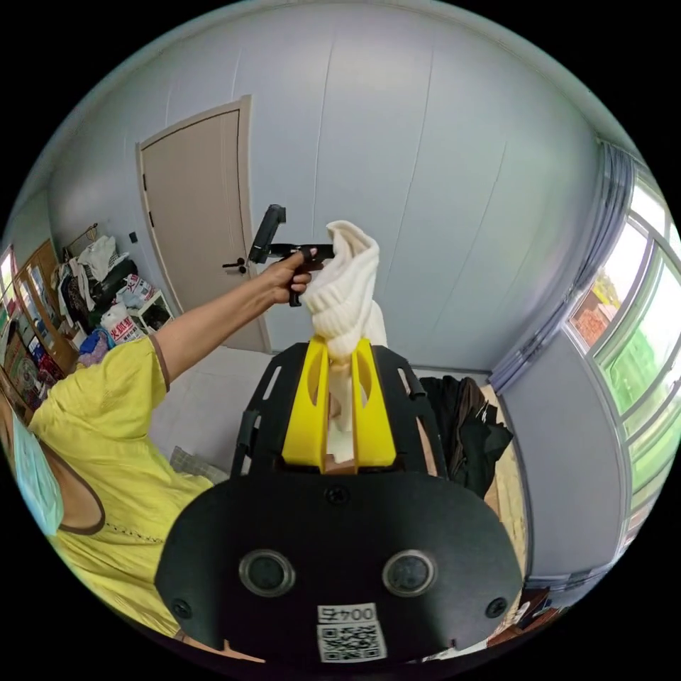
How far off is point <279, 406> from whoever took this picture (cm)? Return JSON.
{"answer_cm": 7.6}

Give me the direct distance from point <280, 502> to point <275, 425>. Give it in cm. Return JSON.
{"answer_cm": 3.1}

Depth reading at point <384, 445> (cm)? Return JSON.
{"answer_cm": 6.3}

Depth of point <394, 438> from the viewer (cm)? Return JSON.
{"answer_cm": 6.5}

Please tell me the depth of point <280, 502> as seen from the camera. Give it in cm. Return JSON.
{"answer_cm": 4.2}

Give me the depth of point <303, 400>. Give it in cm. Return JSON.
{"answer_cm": 7.9}

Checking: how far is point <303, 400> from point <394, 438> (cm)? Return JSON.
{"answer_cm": 3.9}

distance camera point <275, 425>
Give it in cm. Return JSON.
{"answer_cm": 6.9}

